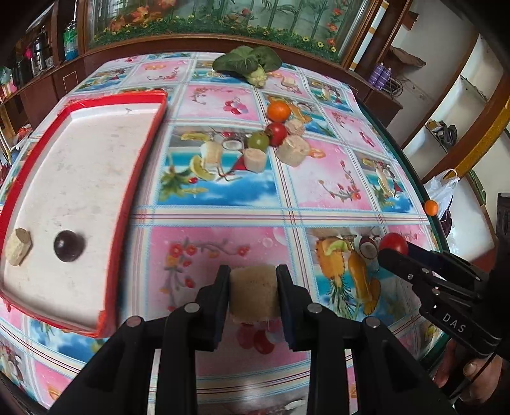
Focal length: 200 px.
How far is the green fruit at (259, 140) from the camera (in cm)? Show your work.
Actual size ~ 2.4 cm
Opposite edges: (249, 137), (269, 143)
Apparent size = sqrt((269 - 249)**2 + (143 - 137)**2) = 21 px
Depth = focal length * actual size / apparent size = 200 * 2.4 / 21 = 22.9 cm
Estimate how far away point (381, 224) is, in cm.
22.5
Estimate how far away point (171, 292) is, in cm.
13.4
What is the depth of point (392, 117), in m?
1.158
